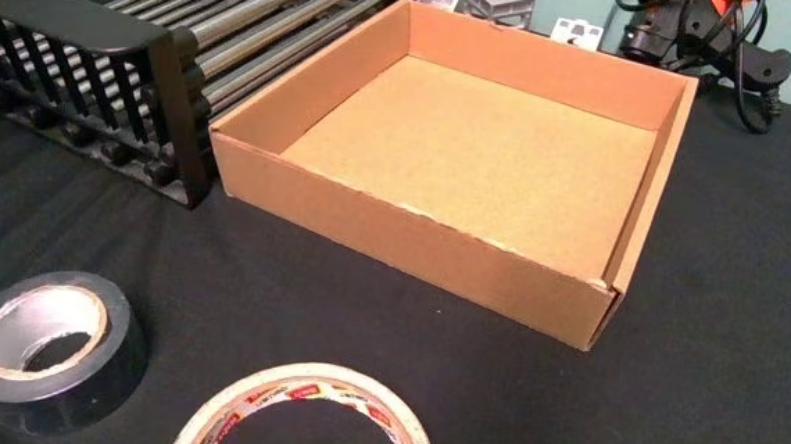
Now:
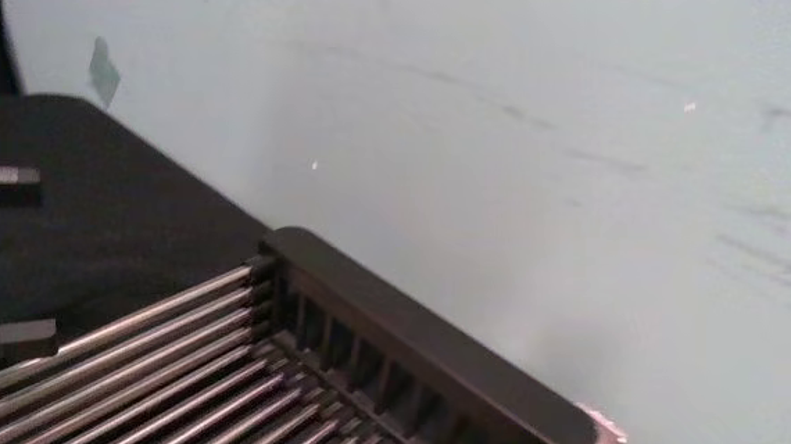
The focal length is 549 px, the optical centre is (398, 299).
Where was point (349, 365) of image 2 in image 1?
out of view
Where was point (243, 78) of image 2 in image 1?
out of view
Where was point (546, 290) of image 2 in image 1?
out of view
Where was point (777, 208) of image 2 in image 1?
out of view
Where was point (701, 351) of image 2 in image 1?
out of view
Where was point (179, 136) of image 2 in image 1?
out of view
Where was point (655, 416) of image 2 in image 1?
out of view
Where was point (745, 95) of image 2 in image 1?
out of view
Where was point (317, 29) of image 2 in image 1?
out of view
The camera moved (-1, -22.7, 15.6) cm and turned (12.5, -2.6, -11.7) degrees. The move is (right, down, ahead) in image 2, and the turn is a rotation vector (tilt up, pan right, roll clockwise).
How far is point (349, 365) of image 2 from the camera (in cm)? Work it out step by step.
In image 1: out of view, so can't triangulate
Depth ≈ 32.5 cm
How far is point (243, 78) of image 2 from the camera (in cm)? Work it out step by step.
In image 1: out of view, so can't triangulate
Depth ≈ 45.4 cm
